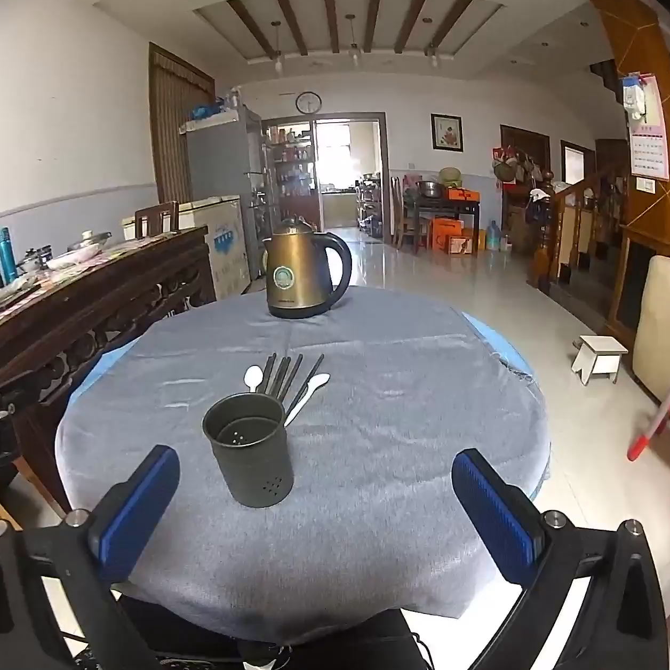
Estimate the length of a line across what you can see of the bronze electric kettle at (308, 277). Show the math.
Physical size ≈ 21.4 cm
Endpoints: (306, 223), (311, 316)
Size in the image = √((311 − 306)² + (316 − 223)²) = 93 px
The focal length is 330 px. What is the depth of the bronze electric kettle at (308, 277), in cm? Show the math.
Distance = focal length × physical size / size in the image = 330 × 21.4 / 93 = 75.9 cm
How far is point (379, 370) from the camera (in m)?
0.54
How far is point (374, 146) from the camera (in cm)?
410.8
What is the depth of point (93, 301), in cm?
59.6
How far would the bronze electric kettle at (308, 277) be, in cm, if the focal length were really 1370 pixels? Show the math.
Distance = focal length × physical size / size in the image = 1370 × 21.4 / 93 = 315.2 cm
